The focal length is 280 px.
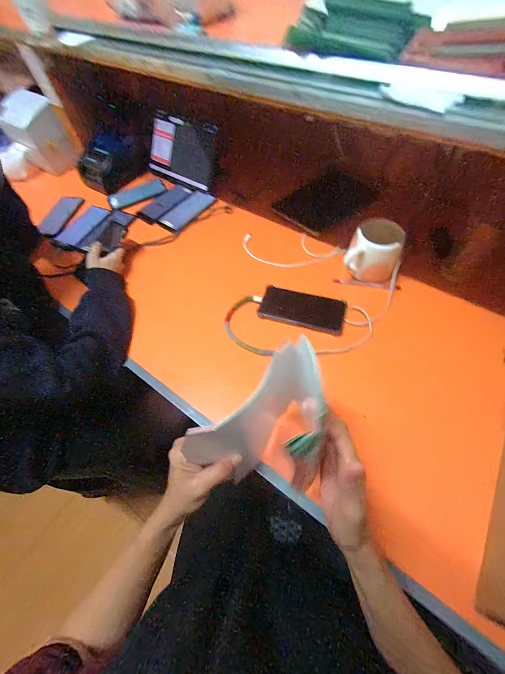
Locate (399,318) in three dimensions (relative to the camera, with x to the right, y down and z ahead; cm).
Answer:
(28.1, -3.5, 53.4)

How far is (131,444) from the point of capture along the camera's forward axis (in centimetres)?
51.2

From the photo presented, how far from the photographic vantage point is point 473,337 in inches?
18.31

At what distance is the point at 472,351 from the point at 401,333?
0.107 metres

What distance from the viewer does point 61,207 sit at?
781 millimetres

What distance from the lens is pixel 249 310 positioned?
562 mm

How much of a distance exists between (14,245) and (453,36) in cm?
81.2

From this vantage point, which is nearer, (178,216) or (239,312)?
(239,312)

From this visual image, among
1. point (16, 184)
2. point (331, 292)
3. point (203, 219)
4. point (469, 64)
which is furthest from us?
point (16, 184)

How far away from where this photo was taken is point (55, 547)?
430 mm

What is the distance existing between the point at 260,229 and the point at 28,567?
75.7 cm

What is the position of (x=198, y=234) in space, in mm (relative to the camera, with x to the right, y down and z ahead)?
(-137, -261, 710)

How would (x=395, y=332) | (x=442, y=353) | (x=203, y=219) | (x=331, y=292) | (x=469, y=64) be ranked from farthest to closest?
1. (x=203, y=219)
2. (x=331, y=292)
3. (x=395, y=332)
4. (x=442, y=353)
5. (x=469, y=64)

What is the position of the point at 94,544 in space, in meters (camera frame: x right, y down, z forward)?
(-0.256, 0.336, 0.452)

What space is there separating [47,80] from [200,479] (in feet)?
3.362

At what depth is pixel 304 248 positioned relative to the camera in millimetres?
657

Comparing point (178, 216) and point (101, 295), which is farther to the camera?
point (178, 216)

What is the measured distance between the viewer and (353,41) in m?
0.361

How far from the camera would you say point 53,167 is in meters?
0.898

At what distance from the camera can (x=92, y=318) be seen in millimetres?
575

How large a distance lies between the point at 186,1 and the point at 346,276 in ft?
1.941

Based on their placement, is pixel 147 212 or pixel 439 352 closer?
pixel 439 352

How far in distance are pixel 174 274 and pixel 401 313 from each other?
0.513 meters
